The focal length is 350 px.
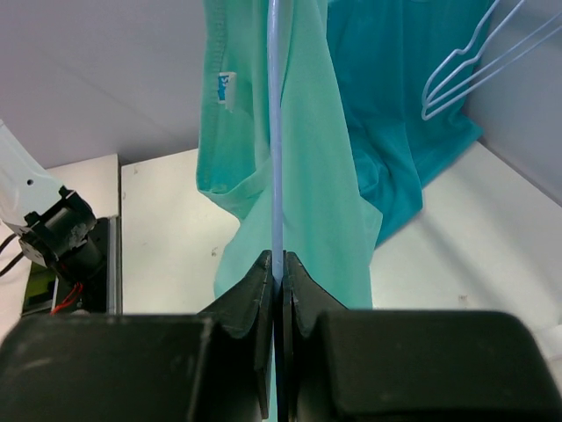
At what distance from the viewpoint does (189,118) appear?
71.4 centimetres

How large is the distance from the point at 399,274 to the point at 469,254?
0.380ft

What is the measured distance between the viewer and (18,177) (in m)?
0.372

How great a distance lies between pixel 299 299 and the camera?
0.293 feet

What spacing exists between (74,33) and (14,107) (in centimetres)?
17.6

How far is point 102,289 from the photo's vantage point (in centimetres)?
49.0

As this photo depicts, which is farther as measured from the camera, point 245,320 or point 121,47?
point 121,47

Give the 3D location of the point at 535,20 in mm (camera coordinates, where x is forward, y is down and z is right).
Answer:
(563, -310, 422)

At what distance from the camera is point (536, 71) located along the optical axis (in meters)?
0.579

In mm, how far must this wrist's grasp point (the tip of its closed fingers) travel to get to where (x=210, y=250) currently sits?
406

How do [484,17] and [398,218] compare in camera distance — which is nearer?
[398,218]

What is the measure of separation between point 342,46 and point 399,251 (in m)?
0.319

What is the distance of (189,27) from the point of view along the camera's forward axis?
1.963 feet

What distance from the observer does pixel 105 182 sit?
657 mm

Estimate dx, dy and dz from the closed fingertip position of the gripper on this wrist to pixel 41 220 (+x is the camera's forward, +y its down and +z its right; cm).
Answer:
(25.1, -0.8, -27.6)

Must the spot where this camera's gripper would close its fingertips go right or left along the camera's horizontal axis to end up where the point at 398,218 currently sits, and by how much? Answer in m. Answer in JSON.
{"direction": "right", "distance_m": 0.190}

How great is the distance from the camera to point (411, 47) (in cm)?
59.5

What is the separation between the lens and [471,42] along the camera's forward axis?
25.12 inches

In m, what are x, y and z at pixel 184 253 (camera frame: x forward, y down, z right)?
(0.537, 0.068, -0.144)

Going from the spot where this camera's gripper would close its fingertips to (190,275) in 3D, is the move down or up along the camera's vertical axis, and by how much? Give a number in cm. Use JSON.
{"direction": "down", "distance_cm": 7.6}

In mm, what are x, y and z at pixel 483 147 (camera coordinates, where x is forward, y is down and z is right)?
(688, -125, 412)

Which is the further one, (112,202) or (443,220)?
(112,202)

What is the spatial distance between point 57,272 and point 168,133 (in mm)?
355

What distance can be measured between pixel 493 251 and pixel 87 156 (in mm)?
757

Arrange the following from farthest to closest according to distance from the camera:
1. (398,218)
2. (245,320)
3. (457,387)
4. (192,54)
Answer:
(192,54)
(398,218)
(245,320)
(457,387)

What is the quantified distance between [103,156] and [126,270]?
12.14 inches

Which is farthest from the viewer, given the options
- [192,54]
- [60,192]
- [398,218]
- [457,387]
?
[192,54]
